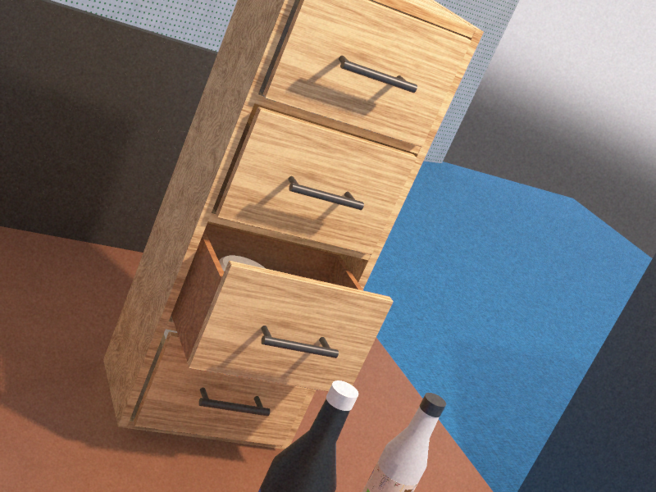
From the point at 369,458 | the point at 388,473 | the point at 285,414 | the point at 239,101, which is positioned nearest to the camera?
the point at 239,101

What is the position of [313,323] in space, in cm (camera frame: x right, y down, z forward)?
(-1.8, 9.7, 121.8)

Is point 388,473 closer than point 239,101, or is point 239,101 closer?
point 239,101

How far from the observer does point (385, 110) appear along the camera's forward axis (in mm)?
1219

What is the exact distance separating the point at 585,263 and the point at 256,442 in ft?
15.153

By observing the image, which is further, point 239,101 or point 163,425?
point 163,425

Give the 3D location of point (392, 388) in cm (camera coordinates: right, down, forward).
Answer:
(11.6, 25.7, 176.5)

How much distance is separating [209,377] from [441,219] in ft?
13.489

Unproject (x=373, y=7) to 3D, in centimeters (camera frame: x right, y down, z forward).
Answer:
(5.4, -28.1, 115.0)

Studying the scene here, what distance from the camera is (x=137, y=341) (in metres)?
1.338

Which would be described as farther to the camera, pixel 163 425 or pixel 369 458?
pixel 369 458

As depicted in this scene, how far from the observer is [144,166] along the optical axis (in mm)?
1771

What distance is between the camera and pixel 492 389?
3.603 m

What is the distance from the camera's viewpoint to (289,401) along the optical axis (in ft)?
4.561

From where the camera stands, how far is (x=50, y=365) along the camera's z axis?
1398 mm

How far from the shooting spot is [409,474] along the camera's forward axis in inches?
49.68

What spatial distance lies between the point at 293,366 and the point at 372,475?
0.625 ft

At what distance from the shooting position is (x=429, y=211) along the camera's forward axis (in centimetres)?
539.7

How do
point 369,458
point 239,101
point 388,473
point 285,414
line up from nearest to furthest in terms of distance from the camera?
point 239,101
point 388,473
point 285,414
point 369,458

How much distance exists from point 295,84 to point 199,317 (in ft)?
1.008

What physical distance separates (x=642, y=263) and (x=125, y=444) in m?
5.492

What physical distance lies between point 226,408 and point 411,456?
256 mm

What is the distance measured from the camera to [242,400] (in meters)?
1.362
